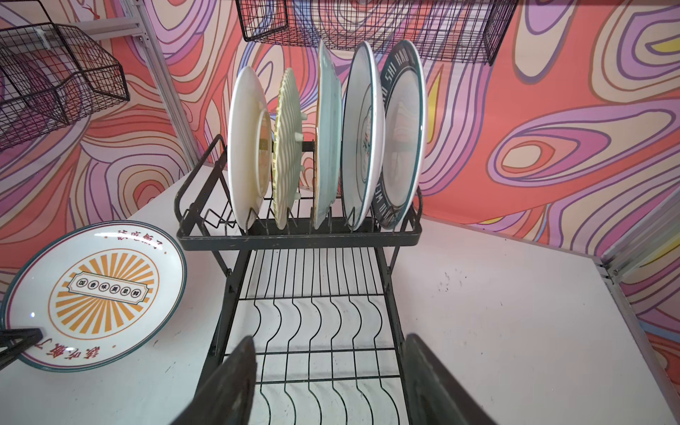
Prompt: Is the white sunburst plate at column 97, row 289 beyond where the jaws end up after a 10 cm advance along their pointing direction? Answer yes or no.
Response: Yes.

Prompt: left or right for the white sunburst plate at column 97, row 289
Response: Left.

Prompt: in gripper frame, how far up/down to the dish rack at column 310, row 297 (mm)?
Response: 245 mm down.

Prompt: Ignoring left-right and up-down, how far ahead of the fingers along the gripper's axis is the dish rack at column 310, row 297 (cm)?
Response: Approximately 26.8 cm.

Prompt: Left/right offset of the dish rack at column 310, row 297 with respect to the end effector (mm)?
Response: 25 mm left.

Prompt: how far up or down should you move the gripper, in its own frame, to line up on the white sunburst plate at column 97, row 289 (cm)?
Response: 17.6 cm down.

